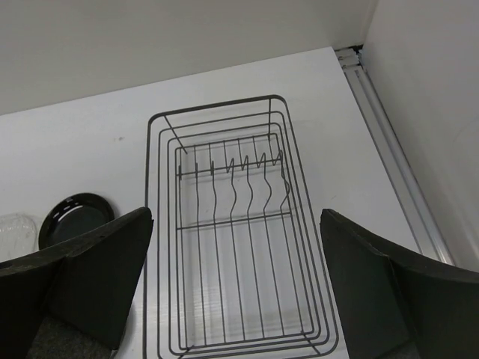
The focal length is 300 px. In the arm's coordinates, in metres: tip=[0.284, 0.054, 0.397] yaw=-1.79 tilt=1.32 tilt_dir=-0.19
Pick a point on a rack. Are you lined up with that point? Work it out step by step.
Rack: at (235, 269)
Spot straight below the gripper: (273, 287)
Error right in the image ≈ -0.064 m
Error up in the image ≈ 0.030 m
Image right, in the arm's axes = (cos(yaw), sin(yaw)) = (cos(-1.79), sin(-1.79)) = (-0.217, -0.976)
Image up, in the arm's axes = (-sin(yaw), cos(yaw)) = (0.976, -0.217)
Move = error right × image right + error up × image up = -0.064 × (-0.217, -0.976) + 0.030 × (0.976, -0.217) = (0.043, 0.056) m
New position = tip + move = (0.284, 0.054) + (0.043, 0.056) = (0.327, 0.110) m
Distance to move = √(0.043² + 0.056²) = 0.071 m
Lined up (within 0.02 m)? 0.071 ≥ 0.02, so no
